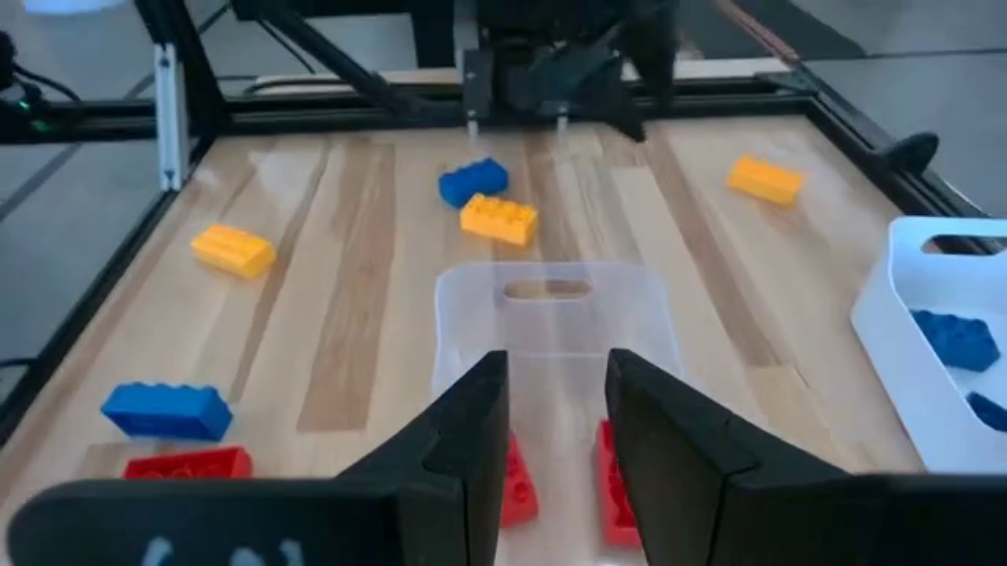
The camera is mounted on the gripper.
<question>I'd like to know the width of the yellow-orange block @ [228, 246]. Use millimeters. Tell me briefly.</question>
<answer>The yellow-orange block @ [228, 246] is approximately 37 millimeters in width.</answer>
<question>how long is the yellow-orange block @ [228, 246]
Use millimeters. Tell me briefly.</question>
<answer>In real life, the yellow-orange block @ [228, 246] is about 67 millimeters long.</answer>
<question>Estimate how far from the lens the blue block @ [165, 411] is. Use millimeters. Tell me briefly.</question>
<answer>Seen from the camera, the blue block @ [165, 411] lies at a depth of 307 millimeters.</answer>
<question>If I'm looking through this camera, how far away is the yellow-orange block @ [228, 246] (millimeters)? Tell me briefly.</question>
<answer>The range from the camera to the yellow-orange block @ [228, 246] is 434 millimeters.</answer>
